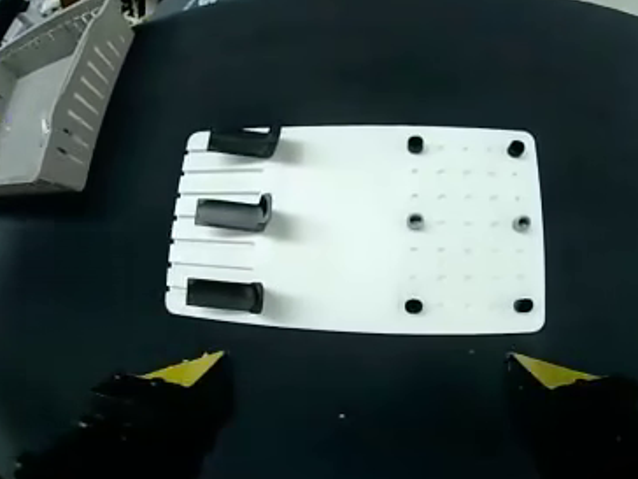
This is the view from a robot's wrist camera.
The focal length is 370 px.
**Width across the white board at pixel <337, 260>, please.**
About 15.7 centimetres, judging by the image.

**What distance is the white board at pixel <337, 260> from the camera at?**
I'd say 26.8 centimetres.

